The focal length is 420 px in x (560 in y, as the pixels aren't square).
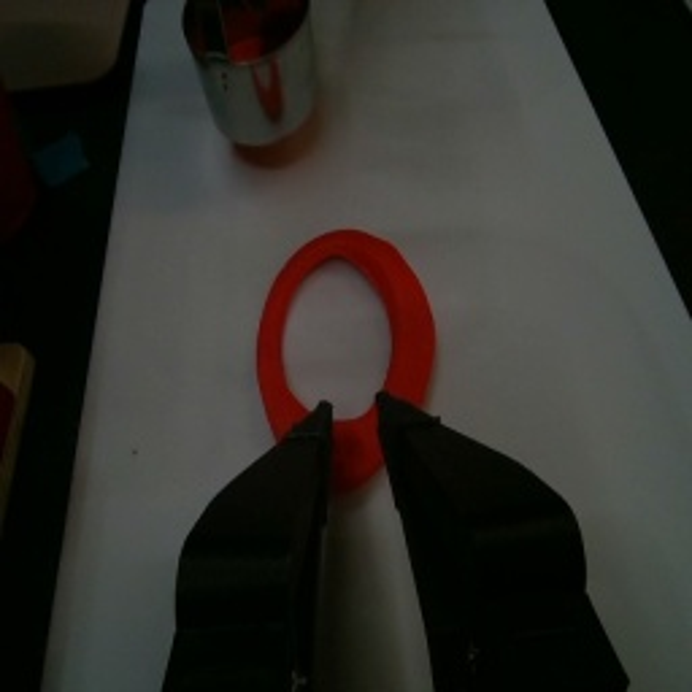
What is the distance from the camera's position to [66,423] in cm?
16.2

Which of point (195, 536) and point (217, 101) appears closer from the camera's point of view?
point (195, 536)

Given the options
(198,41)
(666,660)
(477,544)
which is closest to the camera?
(477,544)

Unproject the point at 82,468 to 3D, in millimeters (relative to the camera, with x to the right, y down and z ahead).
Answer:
(-98, 34, 156)

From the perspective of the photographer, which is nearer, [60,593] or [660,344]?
[60,593]

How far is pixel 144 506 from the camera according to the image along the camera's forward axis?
151mm

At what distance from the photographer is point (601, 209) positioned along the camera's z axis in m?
0.210

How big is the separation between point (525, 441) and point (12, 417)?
0.196 metres

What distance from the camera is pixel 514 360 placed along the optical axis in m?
0.177

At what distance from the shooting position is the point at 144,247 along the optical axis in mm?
195

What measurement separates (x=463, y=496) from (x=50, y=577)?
0.467ft

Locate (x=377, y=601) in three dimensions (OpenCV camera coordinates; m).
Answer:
(0.010, 0.062, 0.137)

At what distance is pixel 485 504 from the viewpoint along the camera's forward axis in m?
0.077

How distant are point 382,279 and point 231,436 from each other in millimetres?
78

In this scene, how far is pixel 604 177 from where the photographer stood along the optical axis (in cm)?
21.8

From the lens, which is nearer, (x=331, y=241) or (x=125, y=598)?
(x=125, y=598)

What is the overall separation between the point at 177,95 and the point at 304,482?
0.210 metres

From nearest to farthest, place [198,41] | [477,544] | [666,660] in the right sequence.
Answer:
[477,544]
[666,660]
[198,41]

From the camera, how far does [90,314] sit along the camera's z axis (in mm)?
181

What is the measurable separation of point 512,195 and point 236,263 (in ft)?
0.454

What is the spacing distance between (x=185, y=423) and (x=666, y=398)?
0.637 ft

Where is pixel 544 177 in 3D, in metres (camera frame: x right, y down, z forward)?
(0.103, -0.066, 0.218)

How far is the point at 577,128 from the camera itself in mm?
231
